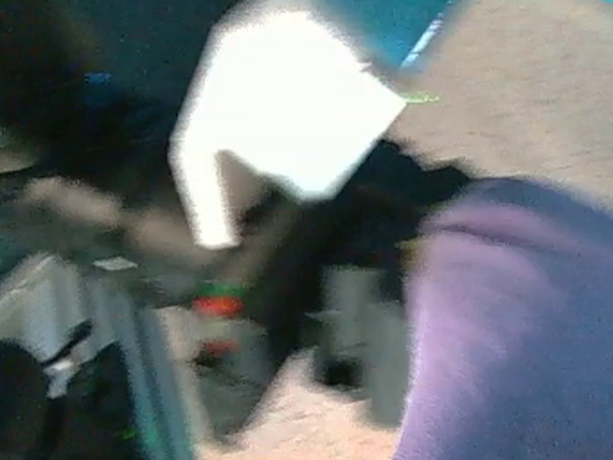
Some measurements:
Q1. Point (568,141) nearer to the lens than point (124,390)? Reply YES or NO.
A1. YES

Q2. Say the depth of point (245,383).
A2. about 17 centimeters

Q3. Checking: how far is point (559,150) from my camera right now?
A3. about 44 centimeters

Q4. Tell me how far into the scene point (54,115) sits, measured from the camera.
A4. about 19 centimeters

